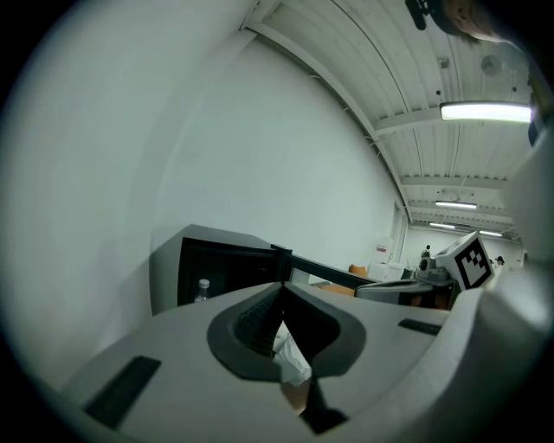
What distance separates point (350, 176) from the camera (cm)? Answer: 138.0 centimetres, roughly.
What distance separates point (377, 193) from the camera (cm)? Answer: 196.1 centimetres, roughly.
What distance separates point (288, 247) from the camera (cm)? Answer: 98.5 centimetres, roughly.
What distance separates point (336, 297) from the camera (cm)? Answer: 7.6 centimetres, roughly.
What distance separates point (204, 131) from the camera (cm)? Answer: 57.6 centimetres, roughly.
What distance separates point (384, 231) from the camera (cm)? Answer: 244.8 centimetres, roughly.
